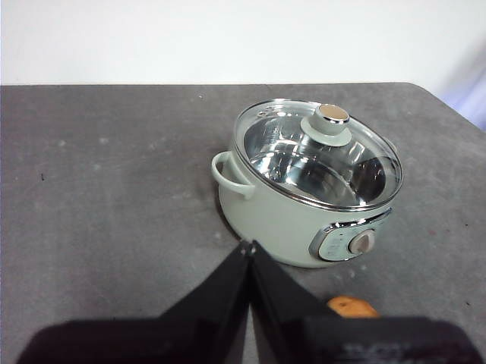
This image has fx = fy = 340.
* **the lid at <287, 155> depth along approach from fingertips:** 43 cm.
* **forward distance from the gripper tips along the gripper's axis to the knob at <361, 243>:** 26 cm.
